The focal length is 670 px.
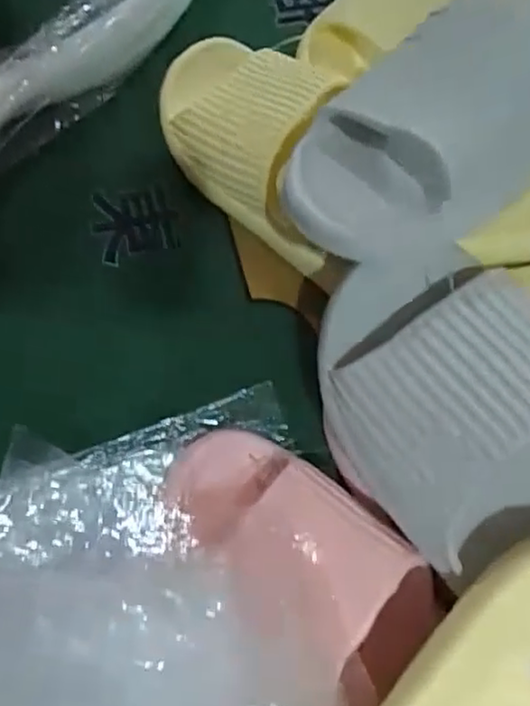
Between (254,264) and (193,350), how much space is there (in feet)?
0.227

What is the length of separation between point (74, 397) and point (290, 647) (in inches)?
9.57

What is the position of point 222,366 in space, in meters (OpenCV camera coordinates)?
(-0.029, 0.009, 0.442)

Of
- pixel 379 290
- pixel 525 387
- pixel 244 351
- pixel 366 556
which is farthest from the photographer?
pixel 244 351

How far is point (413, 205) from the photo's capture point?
331 mm

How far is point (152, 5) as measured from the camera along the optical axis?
0.473 meters

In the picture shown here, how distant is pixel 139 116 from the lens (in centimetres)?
45.4

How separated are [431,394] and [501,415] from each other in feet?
0.102

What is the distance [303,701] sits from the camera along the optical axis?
287mm

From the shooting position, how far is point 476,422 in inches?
11.01

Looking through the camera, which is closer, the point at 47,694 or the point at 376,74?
the point at 47,694

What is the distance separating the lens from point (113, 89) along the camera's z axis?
45.8 centimetres

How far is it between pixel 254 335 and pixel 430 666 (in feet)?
0.723

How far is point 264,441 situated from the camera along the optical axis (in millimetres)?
378

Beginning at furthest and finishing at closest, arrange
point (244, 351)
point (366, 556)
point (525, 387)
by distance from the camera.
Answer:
point (244, 351) → point (366, 556) → point (525, 387)

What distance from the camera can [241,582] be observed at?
30.0cm

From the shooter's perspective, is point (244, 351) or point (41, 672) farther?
point (244, 351)

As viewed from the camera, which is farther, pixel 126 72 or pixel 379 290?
pixel 126 72

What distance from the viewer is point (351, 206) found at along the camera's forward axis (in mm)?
340

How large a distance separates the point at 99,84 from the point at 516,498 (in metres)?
0.367

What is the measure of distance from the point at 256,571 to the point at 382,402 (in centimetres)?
9.6

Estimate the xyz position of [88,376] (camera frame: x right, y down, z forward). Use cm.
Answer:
(-12.3, 1.6, 45.5)

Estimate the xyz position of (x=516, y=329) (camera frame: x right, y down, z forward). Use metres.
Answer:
(0.106, -0.010, 0.291)
